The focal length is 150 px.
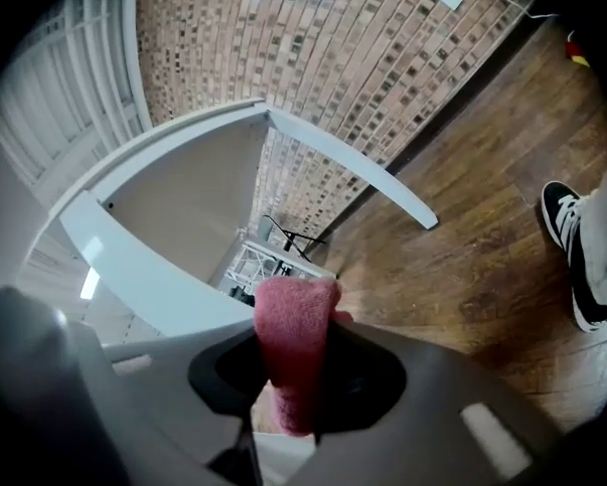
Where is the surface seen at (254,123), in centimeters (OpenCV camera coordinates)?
(-13.2, -32.4, 33.8)

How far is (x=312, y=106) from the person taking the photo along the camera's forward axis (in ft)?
2.330

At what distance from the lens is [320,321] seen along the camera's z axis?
7.7cm

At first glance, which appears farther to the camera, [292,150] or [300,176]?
[300,176]

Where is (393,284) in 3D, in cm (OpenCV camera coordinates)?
(37.1, 17.1, 57.0)

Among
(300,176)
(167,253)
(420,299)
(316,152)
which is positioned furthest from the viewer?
(300,176)

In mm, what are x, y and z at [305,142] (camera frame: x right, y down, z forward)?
(7, -302, 409)

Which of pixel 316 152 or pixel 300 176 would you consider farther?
pixel 300 176

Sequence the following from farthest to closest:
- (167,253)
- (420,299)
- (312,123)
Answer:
(312,123), (420,299), (167,253)

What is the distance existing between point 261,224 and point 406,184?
4.798 feet

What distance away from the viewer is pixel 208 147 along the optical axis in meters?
0.264

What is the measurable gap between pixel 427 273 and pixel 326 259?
1.063m

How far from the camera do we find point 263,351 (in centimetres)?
7.4

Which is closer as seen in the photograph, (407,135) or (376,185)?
(376,185)

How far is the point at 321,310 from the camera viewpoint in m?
0.080

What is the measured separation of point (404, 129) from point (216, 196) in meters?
0.988

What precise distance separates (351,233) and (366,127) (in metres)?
0.758

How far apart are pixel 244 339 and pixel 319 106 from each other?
1.057 metres

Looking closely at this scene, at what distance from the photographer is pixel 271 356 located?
0.238 feet

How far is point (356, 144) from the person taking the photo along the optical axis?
82.8 cm

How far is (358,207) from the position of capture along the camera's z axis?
125.7 cm

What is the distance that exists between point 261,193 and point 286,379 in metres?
1.641

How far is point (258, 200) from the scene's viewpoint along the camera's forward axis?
1.653 meters
